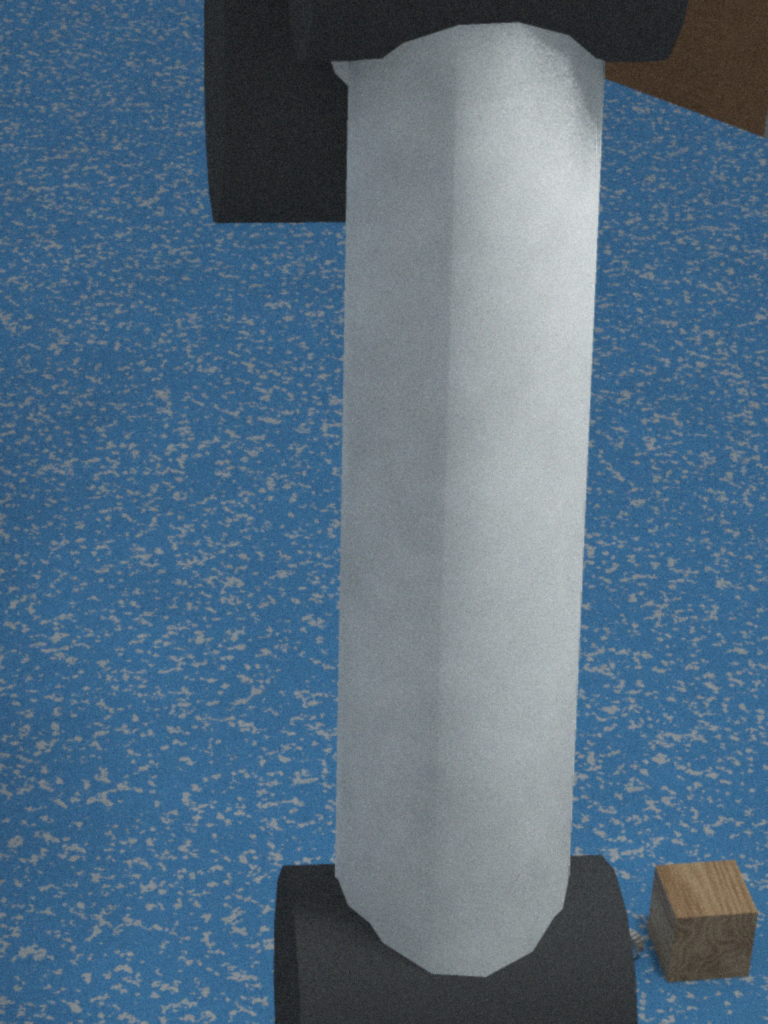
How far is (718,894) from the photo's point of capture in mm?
1227

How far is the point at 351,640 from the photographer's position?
948 mm

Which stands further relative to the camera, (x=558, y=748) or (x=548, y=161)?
(x=558, y=748)

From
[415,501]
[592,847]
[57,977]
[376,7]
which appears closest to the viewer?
[376,7]

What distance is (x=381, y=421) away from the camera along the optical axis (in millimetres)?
914

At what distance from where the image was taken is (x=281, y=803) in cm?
132.3

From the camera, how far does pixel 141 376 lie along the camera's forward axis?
165.1 centimetres

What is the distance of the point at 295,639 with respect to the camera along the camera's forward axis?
4.708ft

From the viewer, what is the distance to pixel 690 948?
122.2 cm

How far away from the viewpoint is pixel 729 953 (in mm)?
1228

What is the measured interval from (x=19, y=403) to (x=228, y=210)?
2.217 ft

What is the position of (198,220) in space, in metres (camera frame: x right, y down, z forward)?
(-0.115, -0.181, 1.824)

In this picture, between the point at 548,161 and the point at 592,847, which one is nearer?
the point at 548,161

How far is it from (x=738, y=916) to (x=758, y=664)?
0.24m

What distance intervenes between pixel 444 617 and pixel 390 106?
161 mm

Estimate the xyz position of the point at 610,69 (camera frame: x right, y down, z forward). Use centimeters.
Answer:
(22.6, -44.2, 293.2)

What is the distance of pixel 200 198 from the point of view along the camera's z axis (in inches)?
72.87

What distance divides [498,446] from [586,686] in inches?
20.55

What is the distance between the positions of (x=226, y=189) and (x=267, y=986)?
40.3 centimetres

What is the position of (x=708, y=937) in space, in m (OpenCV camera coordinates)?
(0.135, 0.177, 1.221)

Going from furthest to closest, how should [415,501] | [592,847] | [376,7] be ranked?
1. [592,847]
2. [415,501]
3. [376,7]

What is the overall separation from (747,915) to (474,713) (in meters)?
0.33
